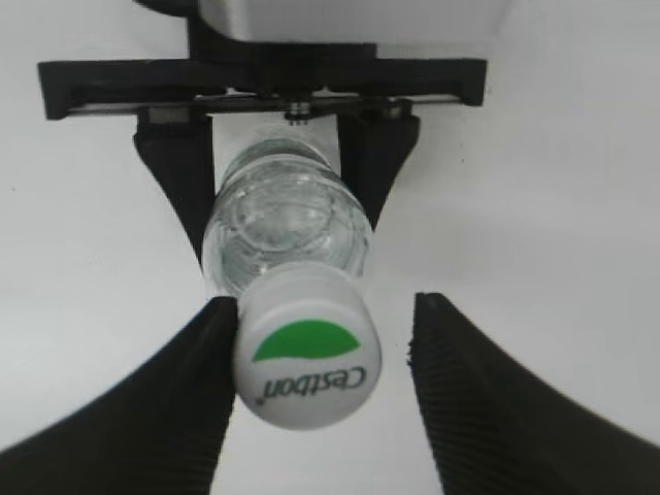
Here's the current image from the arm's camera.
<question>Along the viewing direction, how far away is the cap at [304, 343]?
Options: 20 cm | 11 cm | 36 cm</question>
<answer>11 cm</answer>
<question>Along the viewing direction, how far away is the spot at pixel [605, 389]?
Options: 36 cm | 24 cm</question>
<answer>36 cm</answer>
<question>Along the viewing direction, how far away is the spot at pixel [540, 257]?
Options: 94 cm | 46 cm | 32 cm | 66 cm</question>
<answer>32 cm</answer>
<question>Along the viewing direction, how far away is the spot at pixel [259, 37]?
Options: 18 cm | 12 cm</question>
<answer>12 cm</answer>
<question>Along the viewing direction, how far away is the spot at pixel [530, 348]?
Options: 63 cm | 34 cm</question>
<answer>34 cm</answer>
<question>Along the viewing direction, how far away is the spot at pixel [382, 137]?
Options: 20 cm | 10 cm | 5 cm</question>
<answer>20 cm</answer>
